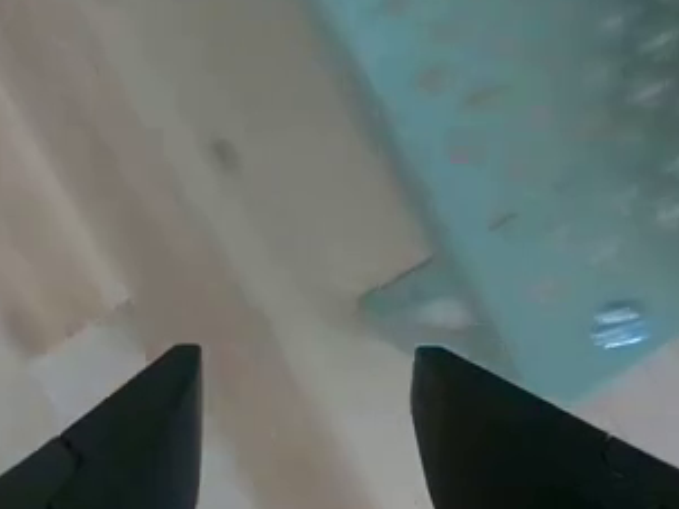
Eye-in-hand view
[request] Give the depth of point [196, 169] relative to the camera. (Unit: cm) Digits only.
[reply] 26.7
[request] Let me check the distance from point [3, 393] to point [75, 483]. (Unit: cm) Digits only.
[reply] 21.1
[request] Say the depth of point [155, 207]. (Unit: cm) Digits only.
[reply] 26.3
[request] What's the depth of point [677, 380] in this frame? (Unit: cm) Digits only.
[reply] 31.3
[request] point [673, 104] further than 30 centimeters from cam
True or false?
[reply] False.
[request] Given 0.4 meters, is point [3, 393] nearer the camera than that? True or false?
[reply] True.
